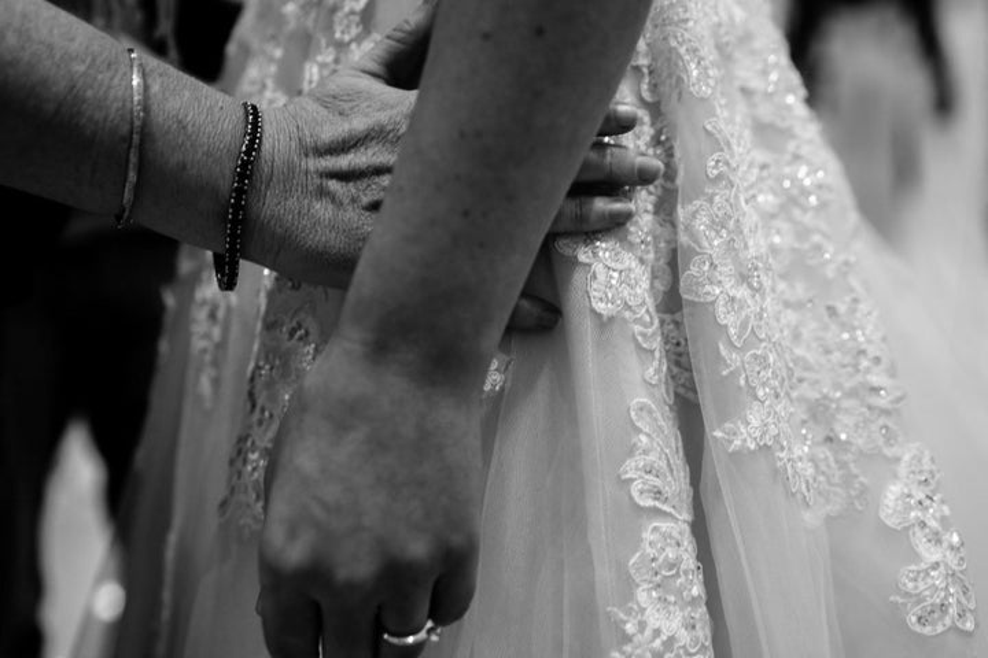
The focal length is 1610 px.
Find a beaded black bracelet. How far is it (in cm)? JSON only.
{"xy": [239, 200], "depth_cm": 55.7}
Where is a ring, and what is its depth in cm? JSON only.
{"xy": [416, 638], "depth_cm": 53.1}
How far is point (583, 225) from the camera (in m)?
0.566
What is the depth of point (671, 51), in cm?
59.5
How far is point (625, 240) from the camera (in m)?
0.577
